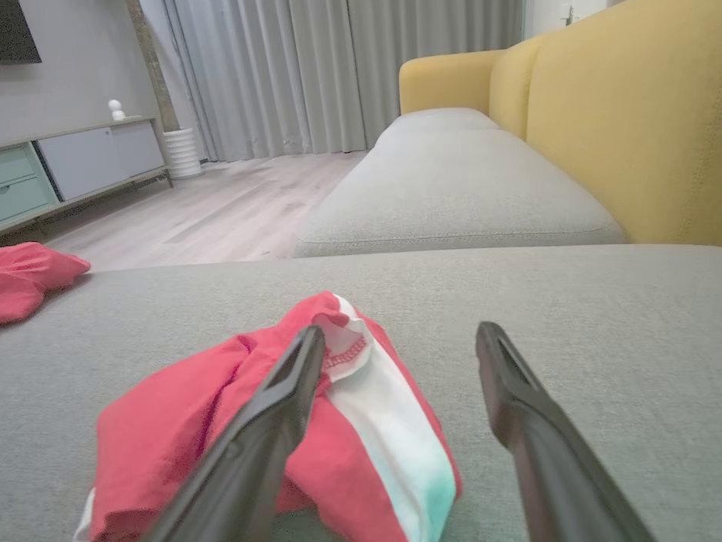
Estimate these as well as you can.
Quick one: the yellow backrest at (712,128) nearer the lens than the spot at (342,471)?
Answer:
no
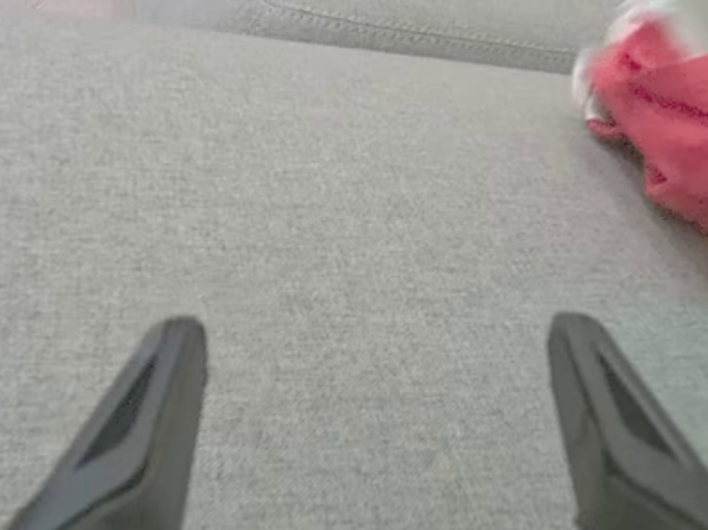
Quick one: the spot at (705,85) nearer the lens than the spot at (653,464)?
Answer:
no
